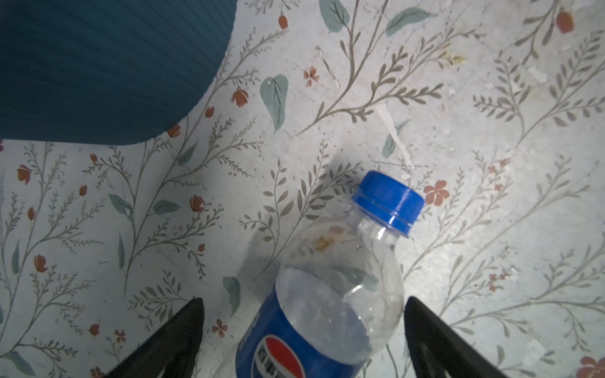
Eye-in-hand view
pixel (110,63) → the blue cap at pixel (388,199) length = 0.13 meters
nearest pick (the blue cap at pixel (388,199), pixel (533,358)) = the blue cap at pixel (388,199)
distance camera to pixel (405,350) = 0.13 meters
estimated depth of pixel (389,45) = 0.13 meters
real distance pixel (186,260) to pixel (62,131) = 0.10 meters
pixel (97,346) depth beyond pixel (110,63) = 0.09 meters
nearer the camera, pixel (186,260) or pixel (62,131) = pixel (62,131)
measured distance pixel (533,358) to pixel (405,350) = 0.07 meters
